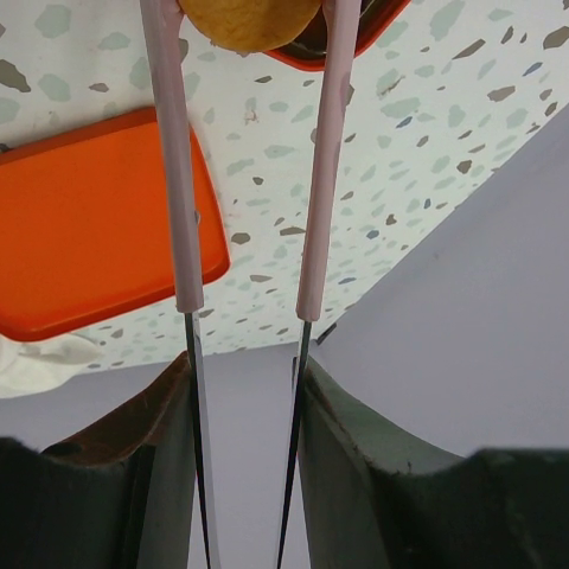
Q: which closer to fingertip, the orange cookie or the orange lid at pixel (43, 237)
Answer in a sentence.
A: In the comparison of the orange cookie and the orange lid at pixel (43, 237), the gripper's nearest is the orange cookie.
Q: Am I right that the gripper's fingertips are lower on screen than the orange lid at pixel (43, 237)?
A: Yes.
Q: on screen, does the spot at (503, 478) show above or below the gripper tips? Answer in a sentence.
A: In the image, the spot at (503, 478) is below the gripper tips.
